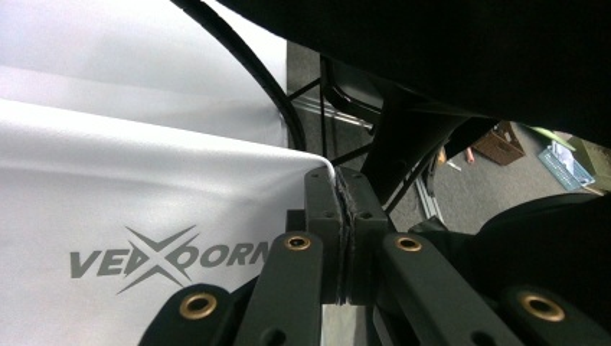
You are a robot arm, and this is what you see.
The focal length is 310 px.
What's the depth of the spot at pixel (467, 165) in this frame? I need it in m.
1.552
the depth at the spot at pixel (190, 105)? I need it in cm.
22.1
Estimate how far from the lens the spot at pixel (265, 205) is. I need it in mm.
151
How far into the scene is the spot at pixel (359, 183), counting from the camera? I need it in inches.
4.2
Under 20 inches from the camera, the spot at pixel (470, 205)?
Nope.
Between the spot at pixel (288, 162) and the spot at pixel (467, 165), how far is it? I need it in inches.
64.1
